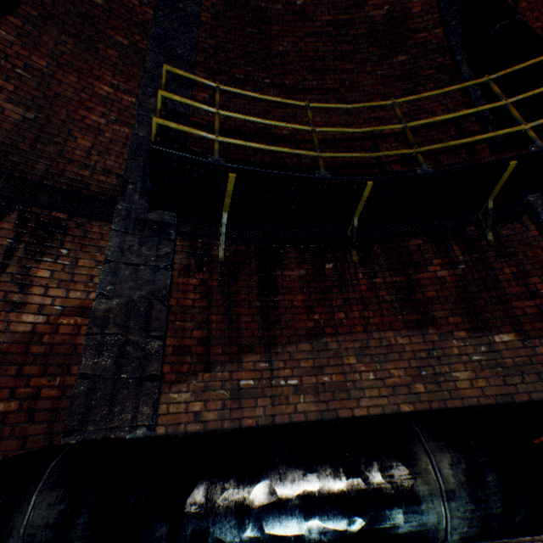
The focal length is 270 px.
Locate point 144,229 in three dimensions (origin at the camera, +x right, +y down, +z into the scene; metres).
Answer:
(-1.49, -0.49, 3.18)

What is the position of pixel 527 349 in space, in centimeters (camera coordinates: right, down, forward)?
(295, 90, 313)

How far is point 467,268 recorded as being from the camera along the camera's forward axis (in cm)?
368

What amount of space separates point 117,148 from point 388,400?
4.64 m

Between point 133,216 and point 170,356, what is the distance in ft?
5.51

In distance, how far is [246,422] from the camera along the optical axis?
2.76 meters

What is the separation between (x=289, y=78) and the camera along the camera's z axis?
4.91 meters

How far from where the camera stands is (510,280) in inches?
138

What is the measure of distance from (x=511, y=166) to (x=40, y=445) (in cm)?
535

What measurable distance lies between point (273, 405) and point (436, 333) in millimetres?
2175

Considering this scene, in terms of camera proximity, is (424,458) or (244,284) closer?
(424,458)

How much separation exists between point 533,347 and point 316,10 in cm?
636

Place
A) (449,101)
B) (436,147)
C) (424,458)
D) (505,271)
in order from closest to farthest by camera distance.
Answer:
(424,458) < (436,147) < (505,271) < (449,101)

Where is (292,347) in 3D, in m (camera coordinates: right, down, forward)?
(0.25, 0.90, 3.22)

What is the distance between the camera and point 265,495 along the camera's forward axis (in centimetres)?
133

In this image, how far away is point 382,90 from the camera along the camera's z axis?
489 centimetres

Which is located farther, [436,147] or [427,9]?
[427,9]

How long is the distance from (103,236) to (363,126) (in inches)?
177

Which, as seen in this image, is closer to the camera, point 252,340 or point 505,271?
point 252,340

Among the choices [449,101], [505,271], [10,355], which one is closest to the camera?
[10,355]

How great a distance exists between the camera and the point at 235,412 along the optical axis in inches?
109

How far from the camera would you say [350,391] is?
10.1 ft

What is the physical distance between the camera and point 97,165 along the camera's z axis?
3.47m
